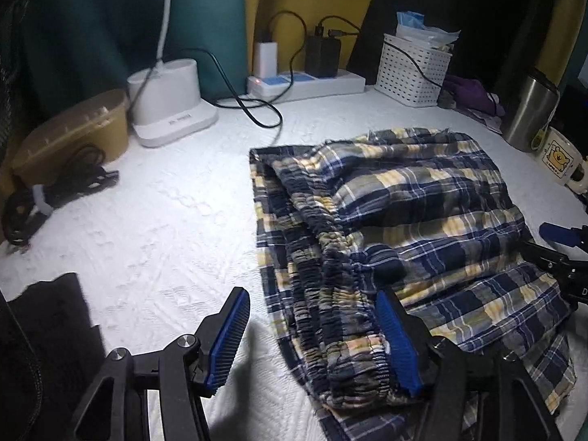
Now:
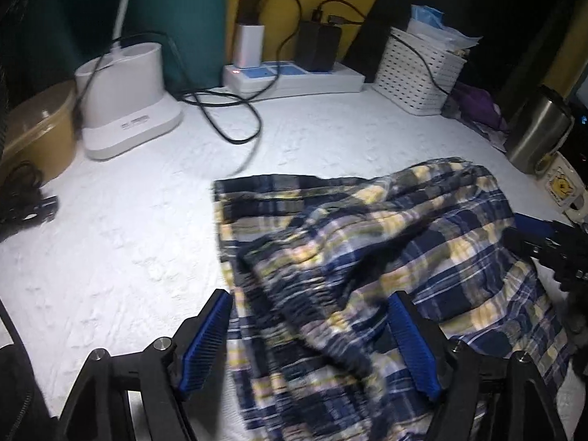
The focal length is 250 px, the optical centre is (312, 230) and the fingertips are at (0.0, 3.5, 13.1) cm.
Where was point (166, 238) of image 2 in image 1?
[213, 191]
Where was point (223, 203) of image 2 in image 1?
[256, 162]
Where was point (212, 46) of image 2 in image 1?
[237, 61]
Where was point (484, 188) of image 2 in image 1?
[465, 150]
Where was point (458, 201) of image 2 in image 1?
[436, 155]
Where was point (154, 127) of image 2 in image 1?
[196, 123]
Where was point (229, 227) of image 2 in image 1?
[261, 178]
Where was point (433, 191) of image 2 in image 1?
[409, 140]
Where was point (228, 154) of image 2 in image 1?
[258, 139]
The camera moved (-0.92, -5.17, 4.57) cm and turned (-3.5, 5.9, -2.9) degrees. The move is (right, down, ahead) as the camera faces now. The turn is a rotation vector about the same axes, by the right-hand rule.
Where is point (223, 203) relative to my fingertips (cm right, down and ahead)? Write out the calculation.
Match in image 1: (256, 162)
Lens distortion: small
Without the rotation = (256, 162) rotated by (3.5, -5.9, 2.9) degrees = (231, 139)
Parallax in y = 139 − 203 = -64 px
Pixels from centre = 139 − 230 = -91 px
Depth = (focal length × move down − pixels from centre × move ahead) / parallax = (250 × (-5.17) − (-91) × 4.57) / (-64) = (-1292.5 − (-415.87)) / (-64) = -876.63 / (-64) = 13.7 cm
Right of the camera ≈ -5.1 cm
Down from the camera ≈ -1.5 cm
Offset = (right, down, depth) − fingertips = (-5.1, -1.5, 13.7) − (0.0, 3.5, 13.1) = (-5.1, -5.0, 0.6) cm
Is that point where the fingertips would close? no
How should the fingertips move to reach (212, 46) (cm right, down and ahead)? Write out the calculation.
Match in image 1: (237, 61)
Lens distortion: too large to triangulate
Depth by eye ≈ 19.6 cm
Right of the camera ≈ -10.6 cm
Down from the camera ≈ -19.5 cm
Offset = (right, down, depth) − fingertips = (-10.6, -19.5, 19.6) − (0.0, 3.5, 13.1) = (-10.6, -23.0, 6.5) cm
Is that point where the fingertips would close? no
